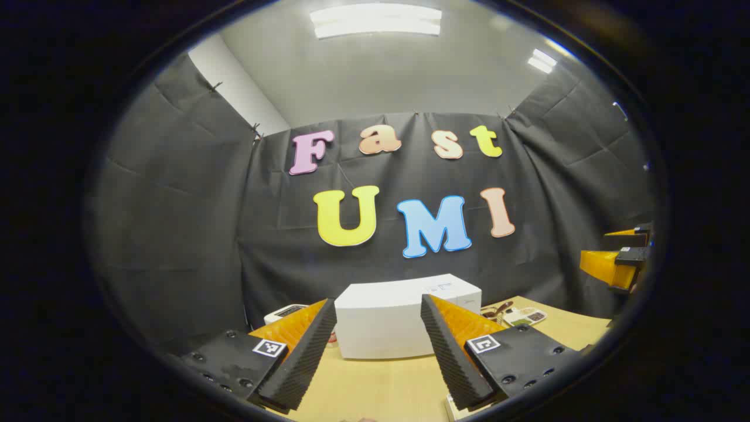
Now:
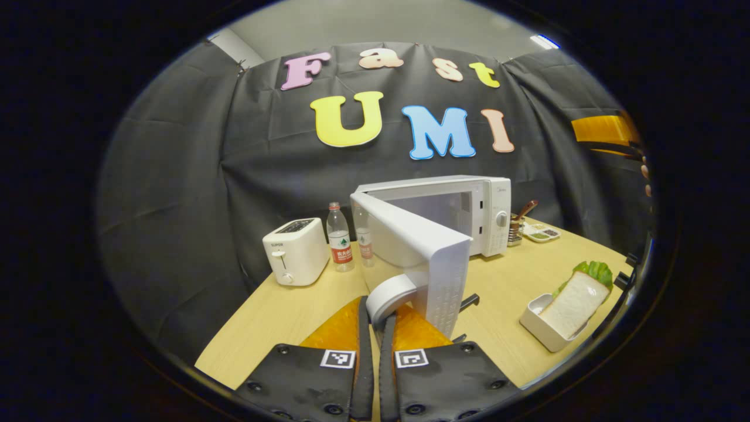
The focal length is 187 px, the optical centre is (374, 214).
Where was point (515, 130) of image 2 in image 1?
[517, 205]
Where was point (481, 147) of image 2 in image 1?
[478, 235]
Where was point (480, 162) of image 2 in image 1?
[477, 251]
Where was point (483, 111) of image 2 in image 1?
[482, 193]
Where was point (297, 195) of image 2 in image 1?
[300, 282]
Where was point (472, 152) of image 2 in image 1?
[468, 243]
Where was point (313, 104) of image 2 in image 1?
[315, 197]
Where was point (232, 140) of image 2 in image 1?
[246, 220]
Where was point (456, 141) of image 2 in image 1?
[451, 235]
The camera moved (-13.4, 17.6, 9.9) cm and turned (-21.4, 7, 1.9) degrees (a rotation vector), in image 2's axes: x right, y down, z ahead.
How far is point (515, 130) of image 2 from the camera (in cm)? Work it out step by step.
Match in image 1: (517, 205)
Lens distortion: too large to triangulate
Estimated depth ≈ 80.5 cm
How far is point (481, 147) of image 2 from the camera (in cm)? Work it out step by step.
Match in image 1: (478, 235)
Lens distortion: too large to triangulate
Estimated depth ≈ 82.1 cm
